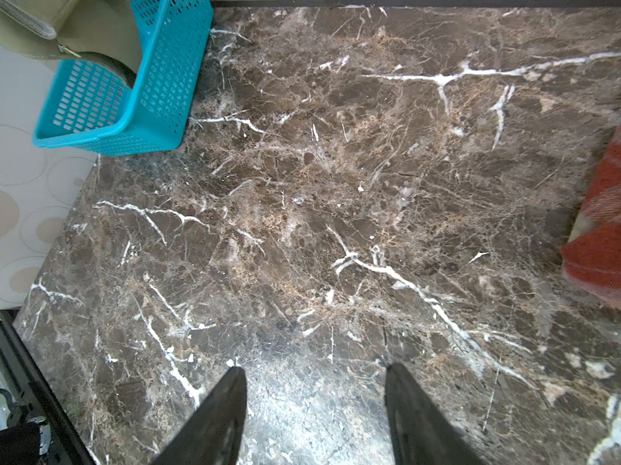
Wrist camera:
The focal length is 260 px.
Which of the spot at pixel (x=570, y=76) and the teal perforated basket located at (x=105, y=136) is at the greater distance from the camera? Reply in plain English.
The teal perforated basket located at (x=105, y=136) is deeper.
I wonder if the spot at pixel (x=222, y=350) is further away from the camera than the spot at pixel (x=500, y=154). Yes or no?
Yes.
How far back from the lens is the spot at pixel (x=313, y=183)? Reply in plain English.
Roughly 13.1 inches.
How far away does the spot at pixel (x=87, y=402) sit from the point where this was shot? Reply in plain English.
Maybe 15.8 inches.
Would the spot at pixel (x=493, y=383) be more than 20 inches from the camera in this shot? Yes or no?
No.
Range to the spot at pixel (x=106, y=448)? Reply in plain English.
About 14.4 inches from the camera.
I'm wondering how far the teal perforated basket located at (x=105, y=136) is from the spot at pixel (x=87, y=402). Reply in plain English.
~14.5 inches
